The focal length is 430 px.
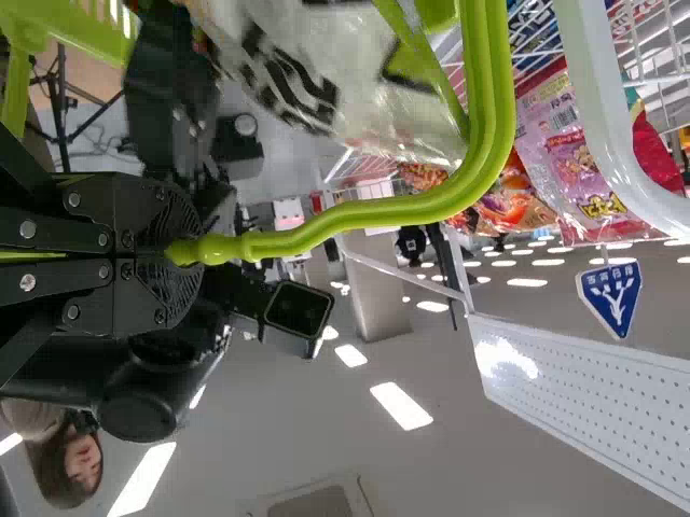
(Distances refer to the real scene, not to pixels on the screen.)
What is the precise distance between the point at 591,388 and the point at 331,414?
4040 millimetres

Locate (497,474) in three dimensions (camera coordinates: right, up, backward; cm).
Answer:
(104.7, -150.7, -287.0)

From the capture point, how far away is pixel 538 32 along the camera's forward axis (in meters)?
0.439

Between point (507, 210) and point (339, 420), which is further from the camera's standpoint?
point (339, 420)

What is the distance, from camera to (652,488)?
1.740ft

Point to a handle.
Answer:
(356, 222)

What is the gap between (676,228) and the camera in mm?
206

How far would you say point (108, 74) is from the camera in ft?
6.288

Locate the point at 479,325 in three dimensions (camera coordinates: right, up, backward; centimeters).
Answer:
(28.1, -14.9, -88.2)

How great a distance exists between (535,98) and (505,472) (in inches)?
121.01

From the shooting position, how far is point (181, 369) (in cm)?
38.1

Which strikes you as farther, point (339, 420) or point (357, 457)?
point (339, 420)

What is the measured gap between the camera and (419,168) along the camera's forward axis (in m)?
0.777

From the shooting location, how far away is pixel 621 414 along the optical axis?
554mm

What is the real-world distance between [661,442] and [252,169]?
9.831 feet

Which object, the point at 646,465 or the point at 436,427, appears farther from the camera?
the point at 436,427

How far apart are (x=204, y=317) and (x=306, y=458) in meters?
3.615

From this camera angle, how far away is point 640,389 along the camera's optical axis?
514 mm
